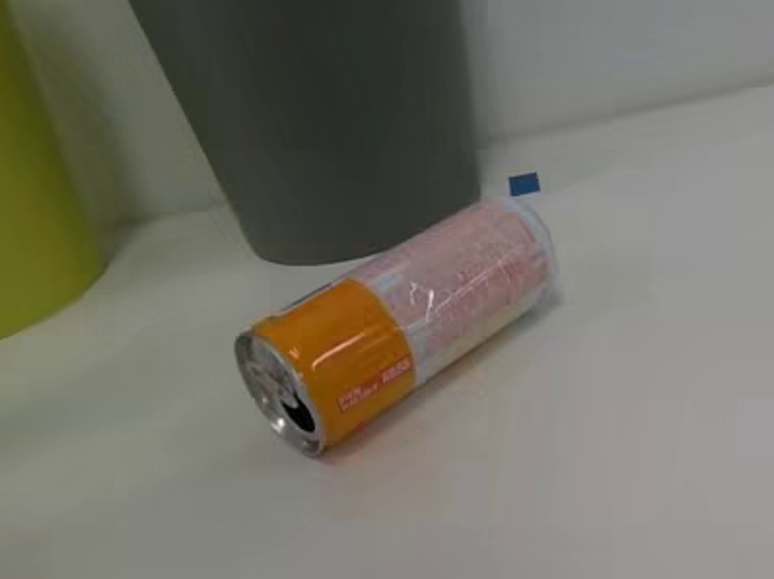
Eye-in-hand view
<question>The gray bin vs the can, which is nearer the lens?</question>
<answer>the can</answer>
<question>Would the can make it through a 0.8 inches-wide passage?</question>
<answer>no</answer>
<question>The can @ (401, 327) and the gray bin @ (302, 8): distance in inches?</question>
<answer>approximately 7 inches</answer>
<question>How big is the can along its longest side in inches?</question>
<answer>approximately 5 inches</answer>
